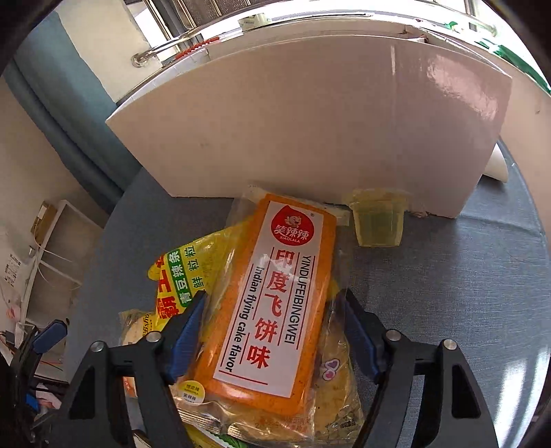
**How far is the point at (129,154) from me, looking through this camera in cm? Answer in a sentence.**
The camera depth at the point at (129,154) is 48.1 cm.

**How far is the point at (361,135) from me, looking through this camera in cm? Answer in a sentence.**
The camera depth at the point at (361,135) is 9.3 cm.

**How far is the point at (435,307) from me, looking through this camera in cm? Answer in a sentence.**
The camera depth at the point at (435,307) is 9.9 cm.

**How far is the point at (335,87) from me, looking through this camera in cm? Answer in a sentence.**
The camera depth at the point at (335,87) is 7.4 cm.

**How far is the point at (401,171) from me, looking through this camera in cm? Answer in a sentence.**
The camera depth at the point at (401,171) is 10.3 cm.

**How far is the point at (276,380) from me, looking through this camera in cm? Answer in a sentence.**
The camera depth at the point at (276,380) is 7.9 cm.

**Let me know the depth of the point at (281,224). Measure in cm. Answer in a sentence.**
The point at (281,224) lies at roughly 12.3 cm from the camera.

